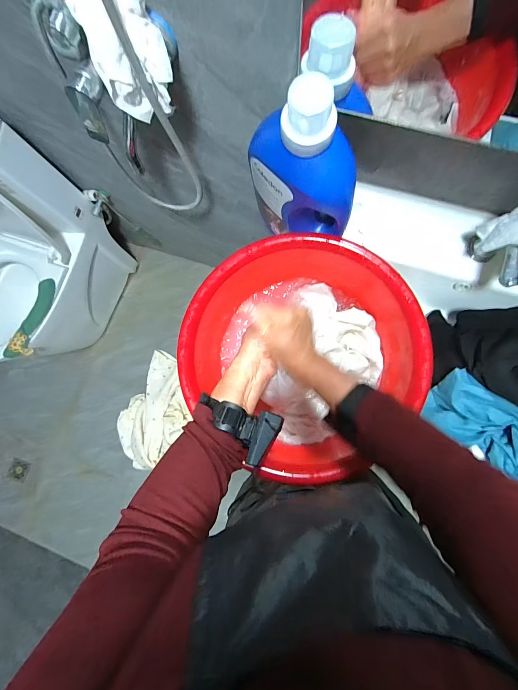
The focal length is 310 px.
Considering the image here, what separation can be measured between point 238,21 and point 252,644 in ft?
2.129

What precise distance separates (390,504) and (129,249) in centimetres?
153.4

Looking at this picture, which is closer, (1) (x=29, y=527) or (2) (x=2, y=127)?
(2) (x=2, y=127)

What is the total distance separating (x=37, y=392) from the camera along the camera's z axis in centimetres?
148.3

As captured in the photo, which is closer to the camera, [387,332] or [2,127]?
[387,332]

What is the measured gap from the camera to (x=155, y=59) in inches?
16.94

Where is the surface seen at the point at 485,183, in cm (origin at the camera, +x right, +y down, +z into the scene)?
(39.4, -28.1, 53.3)

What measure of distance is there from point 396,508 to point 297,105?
41.9 centimetres

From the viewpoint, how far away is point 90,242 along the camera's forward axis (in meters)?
1.147

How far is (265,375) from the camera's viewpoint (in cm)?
42.6

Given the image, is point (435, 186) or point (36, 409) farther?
point (36, 409)

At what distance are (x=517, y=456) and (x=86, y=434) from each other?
160.6cm

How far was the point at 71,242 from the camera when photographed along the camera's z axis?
3.623ft

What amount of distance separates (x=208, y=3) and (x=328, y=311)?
1.502ft

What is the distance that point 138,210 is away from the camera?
1145mm

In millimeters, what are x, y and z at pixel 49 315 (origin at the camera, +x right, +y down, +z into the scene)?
(-747, -105, 1092)

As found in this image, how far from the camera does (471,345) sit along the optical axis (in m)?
0.572

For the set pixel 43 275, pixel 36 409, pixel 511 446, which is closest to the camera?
pixel 511 446

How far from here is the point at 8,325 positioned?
1206mm

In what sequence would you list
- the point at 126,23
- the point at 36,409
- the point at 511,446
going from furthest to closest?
the point at 36,409, the point at 511,446, the point at 126,23

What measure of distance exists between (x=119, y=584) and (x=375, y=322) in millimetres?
500

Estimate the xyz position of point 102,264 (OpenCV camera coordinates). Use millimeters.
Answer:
(-644, -329, 1254)

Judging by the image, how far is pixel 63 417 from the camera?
4.864 feet
